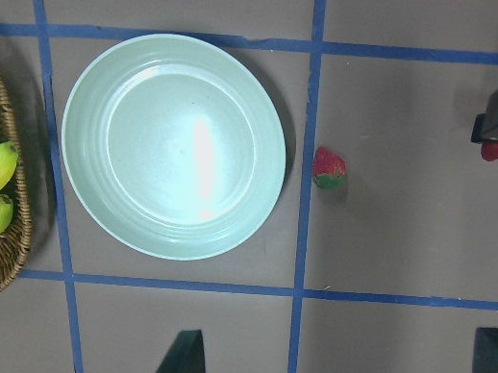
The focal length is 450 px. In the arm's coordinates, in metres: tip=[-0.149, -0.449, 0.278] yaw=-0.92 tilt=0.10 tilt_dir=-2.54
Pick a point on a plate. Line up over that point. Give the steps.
Plate: pixel (173, 143)
Going straight down, the gripper lands at: (326, 186)
Offset right in the image ≈ -0.138 m
Offset up in the image ≈ 0.036 m
Image right, in the arm's axes = (cos(yaw), sin(yaw)) = (cos(-0.92), sin(-0.92)) = (0.606, -0.796)
Image up, in the arm's axes = (-sin(yaw), cos(yaw)) = (0.796, 0.606)
Move = offset right * image right + offset up * image up = -0.138 * (0.606, -0.796) + 0.036 * (0.796, 0.606) = (-0.055, 0.132) m
New position = tip + move = (-0.149, -0.449) + (-0.055, 0.132) = (-0.204, -0.317) m
Distance to move = sqrt((-0.055)^2 + 0.132^2) = 0.143 m
Already lined up (within 0.02 m)? 0.143 >= 0.02, so no
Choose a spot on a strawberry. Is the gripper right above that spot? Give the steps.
Strawberry: pixel (329, 165)
Going straight down, the gripper lands at: (326, 186)
Offset right in the image ≈ 0.003 m
Offset up in the image ≈ 0.018 m
Image right, in the arm's axes = (cos(yaw), sin(yaw)) = (cos(-0.92), sin(-0.92)) = (0.606, -0.796)
Image up, in the arm's axes = (-sin(yaw), cos(yaw)) = (0.796, 0.606)
Move = offset right * image right + offset up * image up = 0.003 * (0.606, -0.796) + 0.018 * (0.796, 0.606) = (0.016, 0.009) m
New position = tip + move = (-0.149, -0.449) + (0.016, 0.009) = (-0.133, -0.440) m
Distance to move = sqrt(0.016^2 + 0.009^2) = 0.018 m
Lined up (within 0.02 m)? 0.018 < 0.02, so yes
